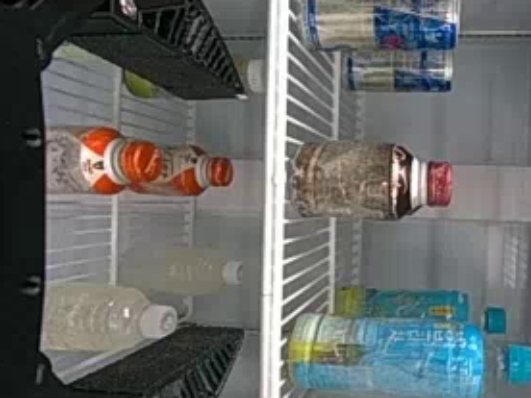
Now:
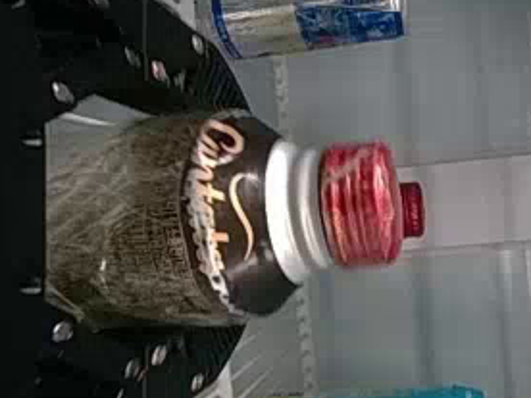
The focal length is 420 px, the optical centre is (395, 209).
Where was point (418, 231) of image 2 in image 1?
[445, 201]
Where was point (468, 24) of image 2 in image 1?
[487, 75]
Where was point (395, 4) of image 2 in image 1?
[448, 76]
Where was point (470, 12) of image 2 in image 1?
[490, 67]
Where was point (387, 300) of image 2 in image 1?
[410, 249]
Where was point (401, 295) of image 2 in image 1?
[420, 246]
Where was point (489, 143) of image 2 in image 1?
[491, 154]
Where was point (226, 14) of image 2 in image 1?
[354, 68]
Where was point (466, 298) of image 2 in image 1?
[462, 254]
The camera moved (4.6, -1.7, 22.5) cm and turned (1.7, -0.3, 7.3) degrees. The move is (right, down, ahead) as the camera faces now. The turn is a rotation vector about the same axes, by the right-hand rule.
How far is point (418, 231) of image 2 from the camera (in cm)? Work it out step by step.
Same point in image 1: (445, 201)
Lens distortion: small
With the camera's turn undone = (445, 201) rotated by (-1.7, 0.3, -7.3) degrees = (447, 207)
Parallax in x = 447 - 418 = 29 px
Pixels from centre = 447 - 395 = 52 px
Depth = (focal length * move right - pixels from centre * move ahead) / parallax = (420 * 4.6 - 52 * 22.5) / 29 = (1932 - 1170) / 29 = 762 / 29 = 26.3 cm
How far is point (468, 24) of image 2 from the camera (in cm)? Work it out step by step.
Same point in image 1: (487, 75)
Lens distortion: small
With the camera's turn undone = (487, 75) rotated by (-1.7, 0.3, -7.3) degrees = (472, 78)
Parallax in y = 78 - 24 = 54 px
Pixels from centre = 78 - 209 = -131 px
Depth = (focal length * move down - pixels from centre * move ahead) / parallax = (420 * (-1.7) - (-131) * 22.5) / 54 = (-714 - (-2947.5)) / 54 = 2233.5 / 54 = 41.4 cm
